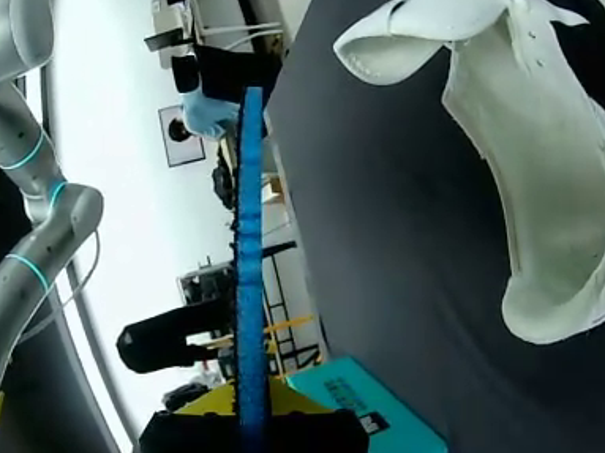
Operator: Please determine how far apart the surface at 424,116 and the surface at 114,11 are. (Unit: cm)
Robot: 414.8
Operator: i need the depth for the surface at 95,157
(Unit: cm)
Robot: 281.8
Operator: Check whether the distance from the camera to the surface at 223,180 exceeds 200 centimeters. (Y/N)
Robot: Y
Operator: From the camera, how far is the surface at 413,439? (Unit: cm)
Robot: 39.7
